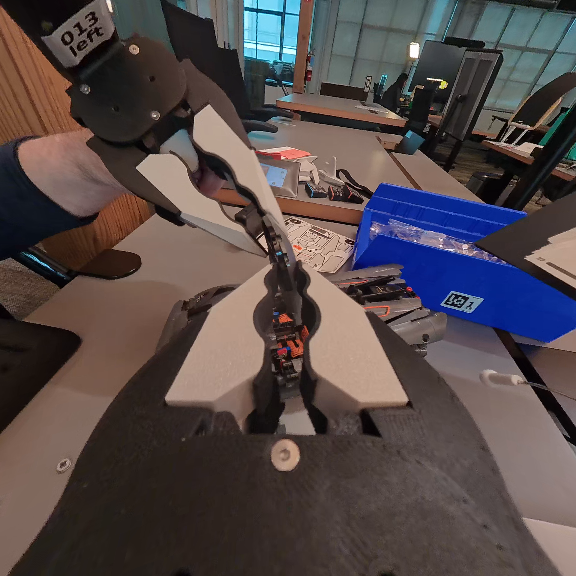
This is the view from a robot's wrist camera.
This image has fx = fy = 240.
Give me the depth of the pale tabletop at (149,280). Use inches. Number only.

13.3

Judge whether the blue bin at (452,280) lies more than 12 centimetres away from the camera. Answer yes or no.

yes

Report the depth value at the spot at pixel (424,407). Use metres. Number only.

0.062

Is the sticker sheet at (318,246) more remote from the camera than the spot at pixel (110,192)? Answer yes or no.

yes

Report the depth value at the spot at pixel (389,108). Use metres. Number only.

4.196

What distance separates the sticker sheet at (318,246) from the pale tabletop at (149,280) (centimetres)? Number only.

28.3

